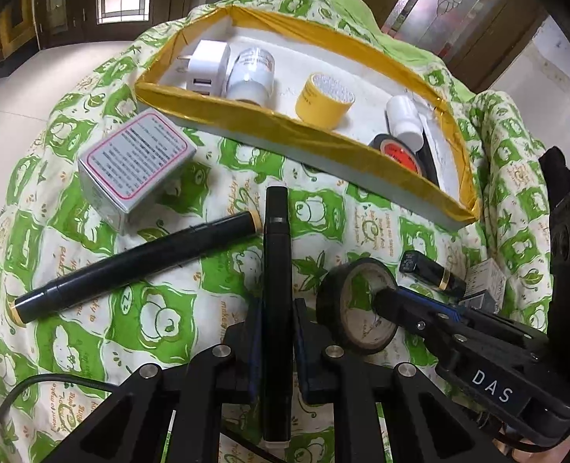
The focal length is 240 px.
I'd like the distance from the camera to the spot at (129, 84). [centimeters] ~12.4 centimetres
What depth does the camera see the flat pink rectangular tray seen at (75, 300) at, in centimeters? I can't see the flat pink rectangular tray here.
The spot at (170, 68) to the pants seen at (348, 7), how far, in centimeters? I can't see the pants here.
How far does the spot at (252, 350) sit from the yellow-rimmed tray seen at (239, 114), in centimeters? ~12.2 centimetres
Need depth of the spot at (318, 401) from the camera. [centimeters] ~6.2 centimetres
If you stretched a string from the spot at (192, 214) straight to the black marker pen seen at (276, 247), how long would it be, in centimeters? ~4.8 centimetres
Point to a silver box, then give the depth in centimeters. (136, 165), 8.0 centimetres
